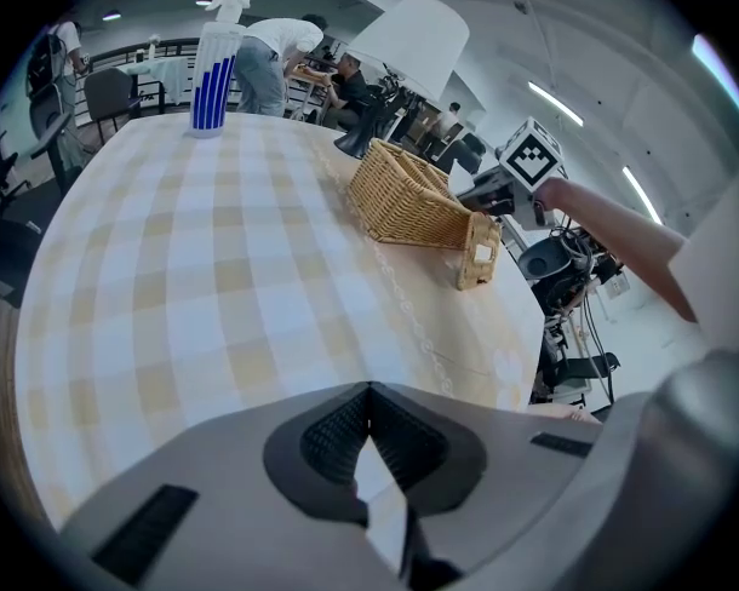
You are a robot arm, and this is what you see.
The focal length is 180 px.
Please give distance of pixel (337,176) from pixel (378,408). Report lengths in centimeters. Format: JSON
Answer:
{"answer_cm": 33.6}
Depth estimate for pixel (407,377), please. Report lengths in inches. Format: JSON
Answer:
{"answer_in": 6.7}
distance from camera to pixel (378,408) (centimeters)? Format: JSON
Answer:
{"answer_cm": 9.3}
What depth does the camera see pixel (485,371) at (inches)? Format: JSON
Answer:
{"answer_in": 9.2}
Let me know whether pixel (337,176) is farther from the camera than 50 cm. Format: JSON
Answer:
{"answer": false}
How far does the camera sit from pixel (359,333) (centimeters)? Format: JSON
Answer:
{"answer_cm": 16.6}
